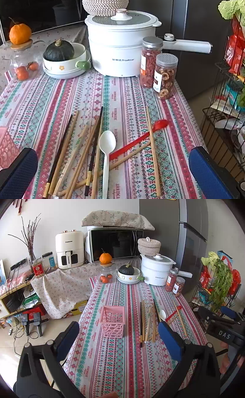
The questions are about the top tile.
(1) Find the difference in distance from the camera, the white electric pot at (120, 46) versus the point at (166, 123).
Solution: 6.8 centimetres
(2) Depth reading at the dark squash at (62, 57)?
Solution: 53.8 centimetres
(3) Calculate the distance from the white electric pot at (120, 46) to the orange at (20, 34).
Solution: 33.2 centimetres
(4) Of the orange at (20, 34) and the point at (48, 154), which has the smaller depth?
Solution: the point at (48, 154)
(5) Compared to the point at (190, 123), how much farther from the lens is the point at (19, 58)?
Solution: 10.9 centimetres
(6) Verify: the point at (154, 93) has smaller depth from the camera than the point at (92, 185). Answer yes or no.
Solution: no
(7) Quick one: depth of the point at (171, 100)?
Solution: 49.8 centimetres
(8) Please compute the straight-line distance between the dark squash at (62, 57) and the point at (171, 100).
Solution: 35.3 centimetres
